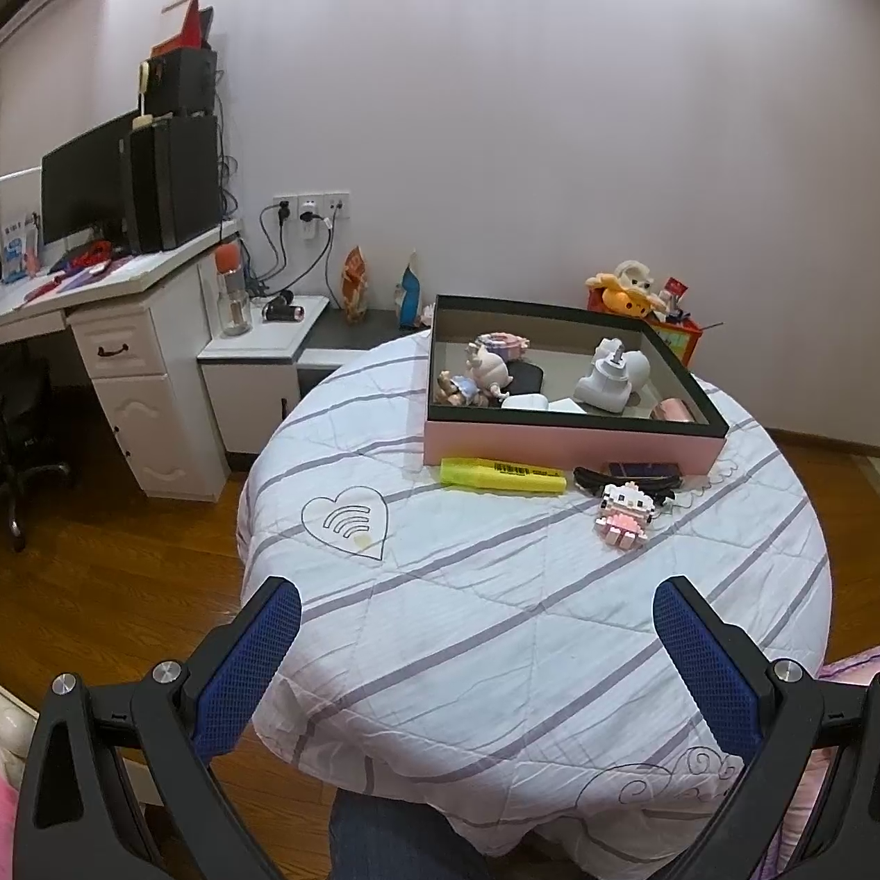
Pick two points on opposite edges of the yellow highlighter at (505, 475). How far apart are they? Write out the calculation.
Physical size ≈ 10.3 cm
Opposite edges: (440, 470), (566, 481)
Size in pixels = √((566 - 440)² + (481 - 470)²) = 126 px
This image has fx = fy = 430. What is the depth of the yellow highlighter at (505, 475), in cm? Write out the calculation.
Distance = focal length × physical size / size in pixels = 430 × 10.3 / 126 = 35.2 cm
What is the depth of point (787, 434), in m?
1.737
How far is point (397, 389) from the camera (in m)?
0.435
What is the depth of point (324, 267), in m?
1.220
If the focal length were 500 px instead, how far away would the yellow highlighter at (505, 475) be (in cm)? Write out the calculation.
Distance = focal length × physical size / size in pixels = 500 × 10.3 / 126 = 40.9 cm
